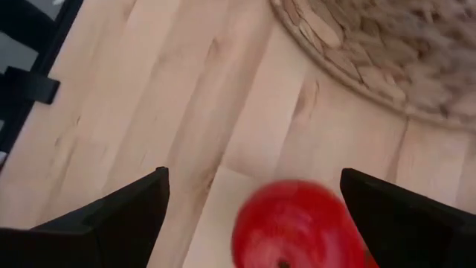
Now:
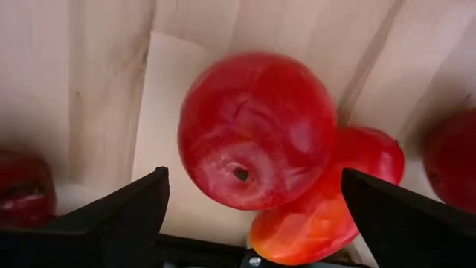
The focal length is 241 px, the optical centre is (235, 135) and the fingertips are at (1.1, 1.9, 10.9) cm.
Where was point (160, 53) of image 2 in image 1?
[221, 182]
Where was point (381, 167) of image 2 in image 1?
out of view
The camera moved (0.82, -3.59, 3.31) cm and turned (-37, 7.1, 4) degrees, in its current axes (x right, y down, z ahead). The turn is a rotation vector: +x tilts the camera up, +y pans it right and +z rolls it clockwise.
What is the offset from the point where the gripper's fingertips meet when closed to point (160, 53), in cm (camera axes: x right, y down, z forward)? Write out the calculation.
Same point in image 1: (221, 182)
Lens distortion: small
Corrected for the turn = (221, 182) rotated by (37, -7.1, -4) degrees = (185, 19)
Parallax in y = 19 − 53 = -34 px
Pixels from centre = 19 − 135 = -116 px
Depth = (focal length × move down − pixels from centre × move ahead) / parallax = (241 × (-3.59) − (-116) × 3.31) / (-34) = (-865.19 − (-383.96)) / (-34) = -481.23 / (-34) = 14.2 cm
Right of the camera = (x − centre x) × depth / focal length = (160 − 235) × 14.2 / 241 = -4.4 cm
Down from the camera = (y − centre y) × depth / focal length = (53 − 135) × 14.2 / 241 = -4.8 cm
From the fingertips = (right, down, depth) − fingertips = (-4.4, -4.8, 14.2) − (1.1, 1.9, 10.9) = (-5.5, -6.7, 3.3) cm
Between the fingers? no
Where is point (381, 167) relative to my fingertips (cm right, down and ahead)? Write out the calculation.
Same point in image 1: out of view, so can't triangulate
Estimated depth ≈ 13.8 cm
Right of the camera = (x − centre x) × depth / focal length = (381 − 235) × 13.8 / 241 = 8.4 cm
Down from the camera = (y − centre y) × depth / focal length = (167 − 135) × 13.8 / 241 = 1.8 cm
From the fingertips = (right, down, depth) − fingertips = (8.4, 1.8, 13.8) − (1.1, 1.9, 10.9) = (7.3, -0.1, 2.9) cm
Between the fingers? no
